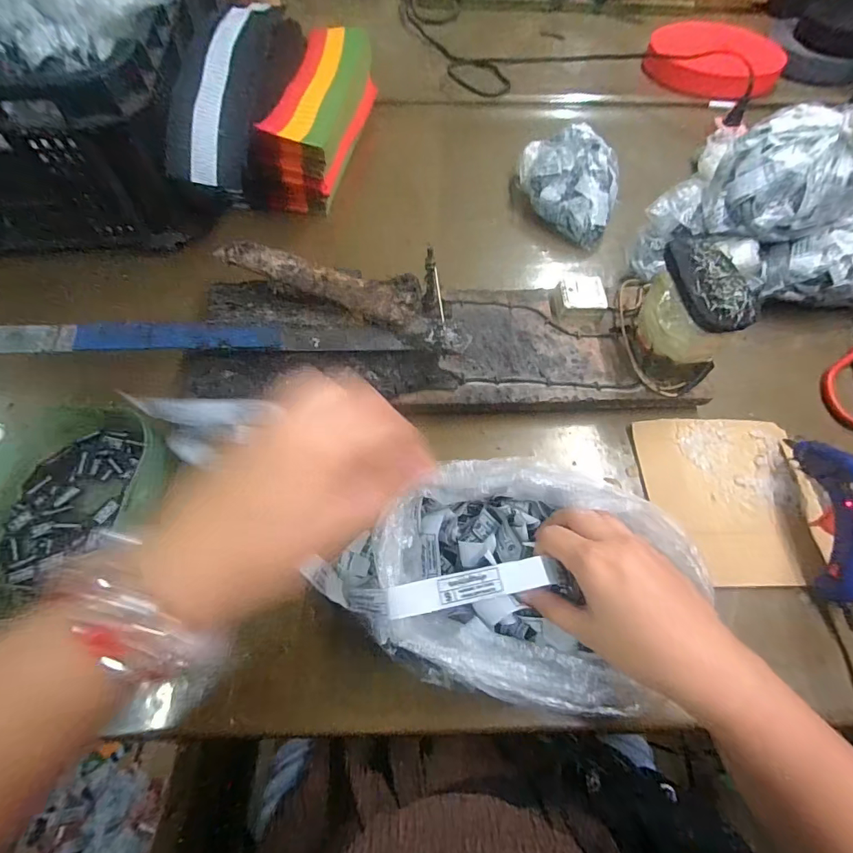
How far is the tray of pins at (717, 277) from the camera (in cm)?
37.4
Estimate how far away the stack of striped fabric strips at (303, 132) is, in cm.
62.5
